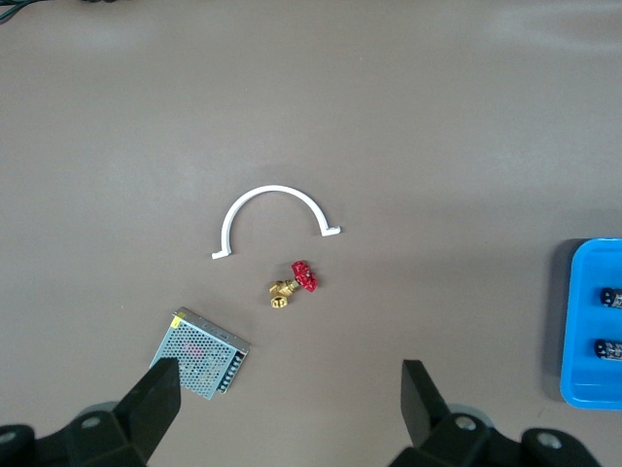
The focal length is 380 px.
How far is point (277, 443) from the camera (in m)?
0.635
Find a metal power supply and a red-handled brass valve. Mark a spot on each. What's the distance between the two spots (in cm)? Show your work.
Metal power supply: at (210, 354), depth ≈ 58.7 cm
Red-handled brass valve: at (282, 289), depth ≈ 57.2 cm
Gap in the image plane ≈ 15.5 cm
Depth gap = 58.7 − 57.2 = 1.5 cm
Distance = √(gap in the image plane² + depth gap²) = √(15.5² + 1.5²) = 15.6 cm
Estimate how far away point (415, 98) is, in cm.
55.9
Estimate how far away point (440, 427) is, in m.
0.104
